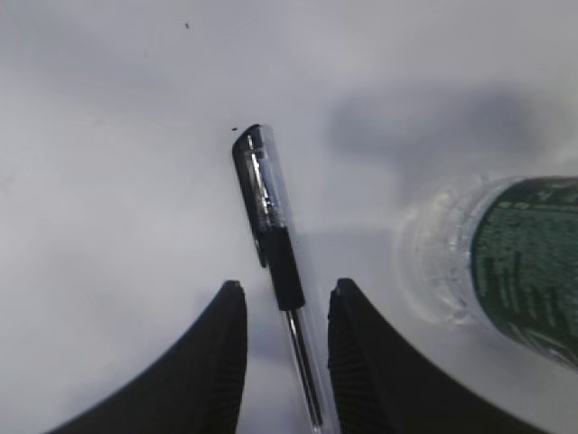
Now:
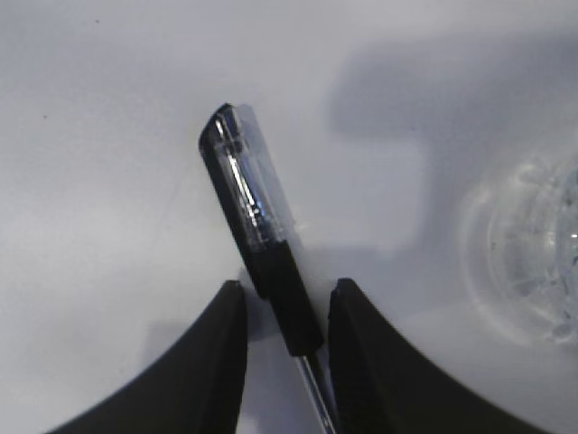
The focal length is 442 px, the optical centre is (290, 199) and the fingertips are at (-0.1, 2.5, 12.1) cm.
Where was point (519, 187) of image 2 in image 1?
[436, 210]
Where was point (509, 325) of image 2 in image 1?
[425, 308]
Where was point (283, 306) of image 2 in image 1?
[279, 274]
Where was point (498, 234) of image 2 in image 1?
[420, 242]
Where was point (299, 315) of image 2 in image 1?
[290, 281]
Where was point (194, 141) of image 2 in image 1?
[222, 149]
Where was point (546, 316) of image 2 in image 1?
[450, 303]
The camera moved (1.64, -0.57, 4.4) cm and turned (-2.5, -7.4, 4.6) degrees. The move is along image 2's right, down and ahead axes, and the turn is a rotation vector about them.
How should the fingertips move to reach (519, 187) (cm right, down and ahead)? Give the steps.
Same point in image 1: (436, 210)
Lens distortion: small
Without the rotation = (436, 210) rotated by (2.5, 7.4, -4.6) degrees = (502, 176)
Disparity in x = 502 - 519 = -17 px
Pixels from centre = 502 - 290 = 212 px
Depth = (focal length * move right - pixels from centre * move ahead) / disparity = (442 * 1.64 - 212 * 4.4) / (-17) = (724.88 - 932.8) / (-17) = -207.92 / (-17) = 12.2 cm
Right of the camera = (x - centre x) * depth / focal length = (519 - 290) * 12.2 / 442 = 6.3 cm
Down from the camera = (y - centre y) * depth / focal length = (187 - 199) * 12.2 / 442 = -0.3 cm
Offset = (right, down, depth) - fingertips = (6.3, -0.3, 12.2) - (-0.1, 2.5, 12.1) = (6.4, -2.8, 0.1) cm
Between the fingers? no
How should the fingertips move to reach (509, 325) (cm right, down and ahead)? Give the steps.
Same point in image 1: (425, 308)
Lens distortion: small
Without the rotation = (425, 308) rotated by (2.5, 7.4, -4.6) degrees = (497, 279)
Disparity in y = 279 - 325 = -46 px
Pixels from centre = 279 - 199 = 80 px
Depth = (focal length * move down - pixels from centre * move ahead) / disparity = (442 * (-0.57) - 80 * 4.4) / (-46) = (-251.94 - 352) / (-46) = -603.94 / (-46) = 13.1 cm
Right of the camera = (x - centre x) * depth / focal length = (509 - 290) * 13.1 / 442 = 6.5 cm
Down from the camera = (y - centre y) * depth / focal length = (325 - 199) * 13.1 / 442 = 3.7 cm
Offset = (right, down, depth) - fingertips = (6.5, 3.7, 13.1) - (-0.1, 2.5, 12.1) = (6.6, 1.2, 1.0) cm
Between the fingers? no
